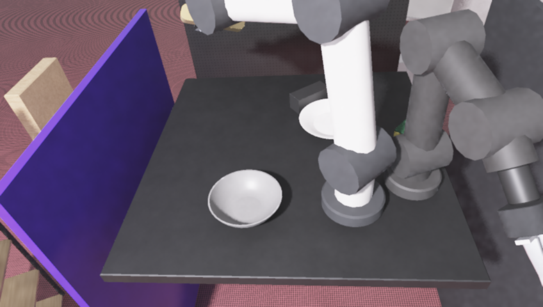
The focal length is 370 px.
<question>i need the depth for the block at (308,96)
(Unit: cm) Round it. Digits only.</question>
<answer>108</answer>
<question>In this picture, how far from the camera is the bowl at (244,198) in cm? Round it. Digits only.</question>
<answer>87</answer>
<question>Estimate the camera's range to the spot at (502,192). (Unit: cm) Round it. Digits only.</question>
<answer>103</answer>
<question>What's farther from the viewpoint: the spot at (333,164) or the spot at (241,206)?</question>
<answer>spot at (241,206)</answer>
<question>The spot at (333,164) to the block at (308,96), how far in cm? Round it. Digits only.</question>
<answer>40</answer>
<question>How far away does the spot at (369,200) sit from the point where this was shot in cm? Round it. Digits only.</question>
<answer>80</answer>
